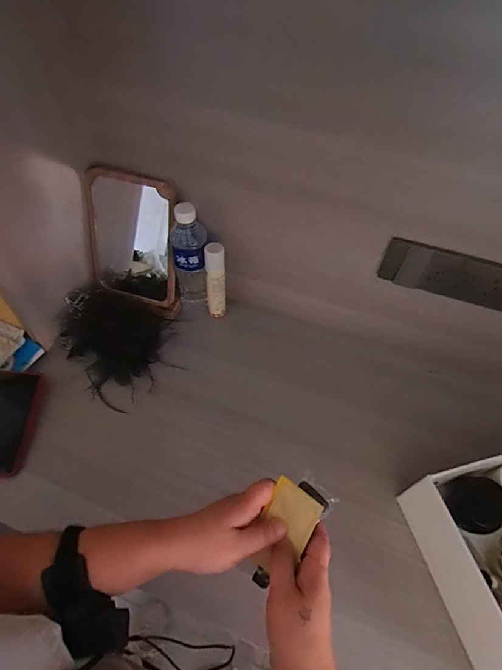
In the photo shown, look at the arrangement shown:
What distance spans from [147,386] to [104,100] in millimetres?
414

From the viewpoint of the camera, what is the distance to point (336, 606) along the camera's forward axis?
1.621ft

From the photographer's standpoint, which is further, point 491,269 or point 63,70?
point 491,269

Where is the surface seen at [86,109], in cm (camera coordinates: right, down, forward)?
(-21.1, -28.9, 48.6)

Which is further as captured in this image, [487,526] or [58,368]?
[58,368]

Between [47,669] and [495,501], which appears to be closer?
[47,669]

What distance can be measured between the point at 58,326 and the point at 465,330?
2.392 ft

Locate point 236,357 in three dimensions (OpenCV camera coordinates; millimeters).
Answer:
(-26, 40, 680)

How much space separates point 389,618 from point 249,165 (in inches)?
25.85

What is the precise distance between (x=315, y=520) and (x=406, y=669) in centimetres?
26.5

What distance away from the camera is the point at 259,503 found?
1.275 ft

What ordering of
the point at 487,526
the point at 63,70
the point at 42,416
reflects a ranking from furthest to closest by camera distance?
the point at 42,416 → the point at 487,526 → the point at 63,70

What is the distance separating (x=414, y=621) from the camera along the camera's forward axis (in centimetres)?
47.8

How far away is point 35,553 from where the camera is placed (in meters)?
0.338

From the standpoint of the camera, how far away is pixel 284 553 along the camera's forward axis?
14.45 inches

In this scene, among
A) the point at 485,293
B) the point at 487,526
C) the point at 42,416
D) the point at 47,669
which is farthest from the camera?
the point at 42,416

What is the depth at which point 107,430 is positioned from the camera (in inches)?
23.62

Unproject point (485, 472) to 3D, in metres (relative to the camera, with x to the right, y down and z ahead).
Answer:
(0.338, 0.197, 0.546)

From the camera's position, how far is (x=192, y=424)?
0.604m

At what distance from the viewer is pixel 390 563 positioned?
512mm

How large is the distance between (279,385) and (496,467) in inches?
13.37

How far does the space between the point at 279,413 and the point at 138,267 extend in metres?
0.752

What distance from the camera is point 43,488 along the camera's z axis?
54.5 centimetres
